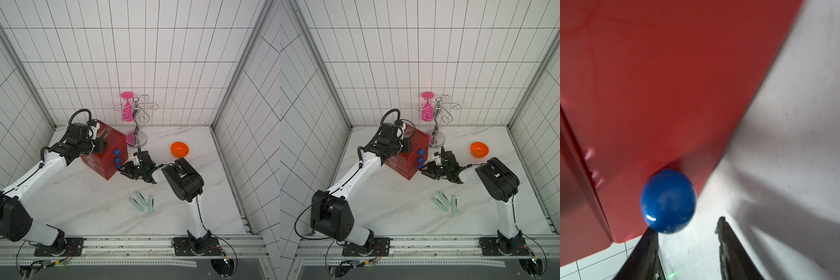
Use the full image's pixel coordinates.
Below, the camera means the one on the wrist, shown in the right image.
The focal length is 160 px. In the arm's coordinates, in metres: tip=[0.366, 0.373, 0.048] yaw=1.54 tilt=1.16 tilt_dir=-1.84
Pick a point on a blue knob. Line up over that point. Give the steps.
Blue knob: pixel (668, 201)
Where the gripper would land: (717, 219)
Error right in the image ≈ 0.008 m (measured in the arm's xy plane; from this camera angle, the point appears left of the landing spot)
Error up in the image ≈ 0.027 m
Image right, in the arm's axes = (cos(yaw), sin(yaw)) = (cos(1.54), sin(1.54)) = (0.031, 1.000)
Image up, in the arm's axes = (-sin(yaw), cos(yaw)) = (-1.000, 0.031)
Move = error right * image right + error up * image up = 0.008 * (0.031, 1.000) + 0.027 * (-1.000, 0.031) = (-0.027, 0.009) m
Target = tip + move = (0.366, 0.373) + (-0.027, 0.009) = (0.339, 0.382) m
Length of the move = sqrt((-0.027)^2 + 0.009^2) = 0.028 m
Lined up before the move (within 0.02 m)? 0.028 >= 0.02, so no
